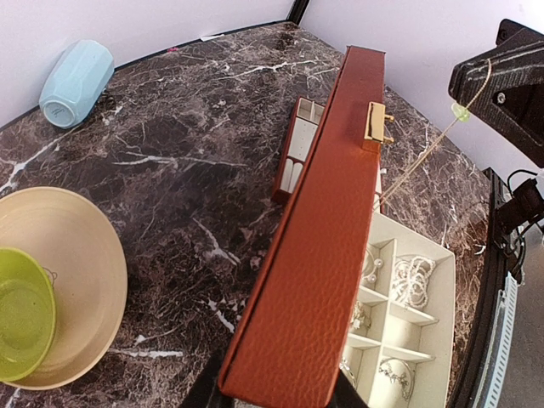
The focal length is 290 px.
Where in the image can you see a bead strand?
(412,280)

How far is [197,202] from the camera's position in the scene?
32.8 centimetres

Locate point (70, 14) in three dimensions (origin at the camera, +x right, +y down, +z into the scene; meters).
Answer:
(-0.271, -0.266, 0.283)

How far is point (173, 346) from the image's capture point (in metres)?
0.24

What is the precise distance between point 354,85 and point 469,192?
1.844 ft

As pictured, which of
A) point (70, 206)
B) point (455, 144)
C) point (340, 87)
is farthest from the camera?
point (455, 144)

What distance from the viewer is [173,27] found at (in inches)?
18.39

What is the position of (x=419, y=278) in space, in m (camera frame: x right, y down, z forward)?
(0.206, 0.098, 0.345)

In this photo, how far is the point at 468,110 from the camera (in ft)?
0.32

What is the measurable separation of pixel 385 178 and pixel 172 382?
16.64 inches

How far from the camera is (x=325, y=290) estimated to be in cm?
7.8

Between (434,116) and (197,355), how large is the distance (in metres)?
0.80

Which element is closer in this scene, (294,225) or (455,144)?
(294,225)

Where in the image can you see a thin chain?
[425, 153]

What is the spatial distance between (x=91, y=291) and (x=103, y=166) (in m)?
0.15

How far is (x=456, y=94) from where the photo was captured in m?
0.10

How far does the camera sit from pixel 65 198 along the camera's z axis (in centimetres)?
25.2

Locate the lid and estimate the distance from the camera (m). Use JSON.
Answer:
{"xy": [314, 280], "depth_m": 0.080}

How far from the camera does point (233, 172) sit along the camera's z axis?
36.6cm

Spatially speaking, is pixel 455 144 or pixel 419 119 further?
pixel 455 144
